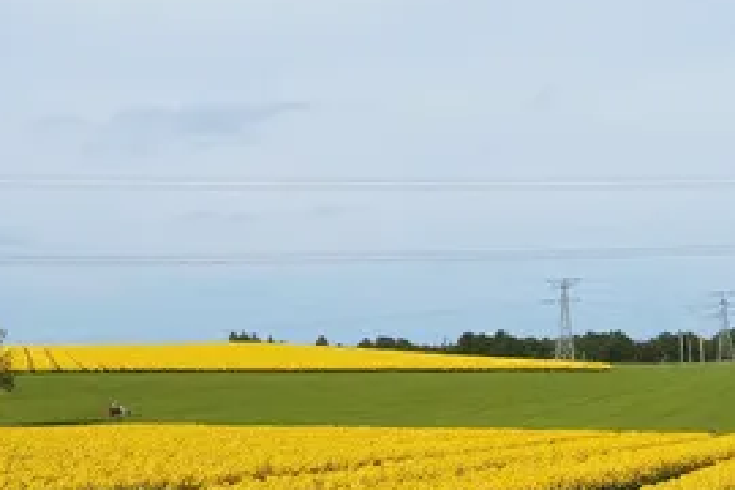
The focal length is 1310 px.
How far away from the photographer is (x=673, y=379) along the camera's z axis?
81.8m

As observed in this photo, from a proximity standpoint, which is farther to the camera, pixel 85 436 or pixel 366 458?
pixel 85 436

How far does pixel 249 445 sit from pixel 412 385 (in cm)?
4467

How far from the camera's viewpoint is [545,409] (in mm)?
63016

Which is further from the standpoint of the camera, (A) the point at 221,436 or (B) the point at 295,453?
(A) the point at 221,436

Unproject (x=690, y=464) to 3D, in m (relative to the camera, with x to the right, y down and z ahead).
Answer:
(7.00, 4.80, 29.77)

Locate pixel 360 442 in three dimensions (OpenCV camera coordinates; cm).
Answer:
(-21, 497, 3327)

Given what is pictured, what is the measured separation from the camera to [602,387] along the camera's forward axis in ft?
247

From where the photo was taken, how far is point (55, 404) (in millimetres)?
63539

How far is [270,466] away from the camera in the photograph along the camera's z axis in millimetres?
25845

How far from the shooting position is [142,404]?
207ft

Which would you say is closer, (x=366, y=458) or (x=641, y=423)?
(x=366, y=458)

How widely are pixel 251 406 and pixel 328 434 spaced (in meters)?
24.9

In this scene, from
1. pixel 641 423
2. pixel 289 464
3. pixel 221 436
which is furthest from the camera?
pixel 641 423

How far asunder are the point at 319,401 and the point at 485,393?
10.2 metres

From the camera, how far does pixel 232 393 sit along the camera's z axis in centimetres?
6820

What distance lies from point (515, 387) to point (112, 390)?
73.7 ft

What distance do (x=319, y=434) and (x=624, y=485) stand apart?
46.6ft

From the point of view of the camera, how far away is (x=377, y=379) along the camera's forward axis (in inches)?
3096

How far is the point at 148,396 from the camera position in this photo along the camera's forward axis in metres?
66.4

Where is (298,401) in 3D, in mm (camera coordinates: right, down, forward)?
(-3496, 7771, 65059)

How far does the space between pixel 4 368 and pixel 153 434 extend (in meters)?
21.5

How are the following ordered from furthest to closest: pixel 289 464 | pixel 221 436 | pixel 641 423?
pixel 641 423 > pixel 221 436 > pixel 289 464
